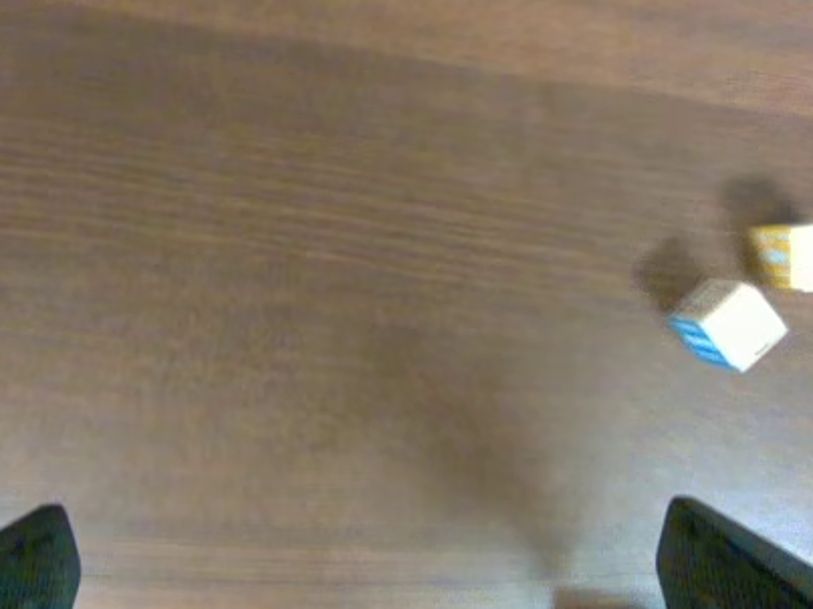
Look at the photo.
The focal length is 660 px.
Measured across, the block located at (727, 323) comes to 43 mm.
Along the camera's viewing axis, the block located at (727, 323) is 307 mm out.
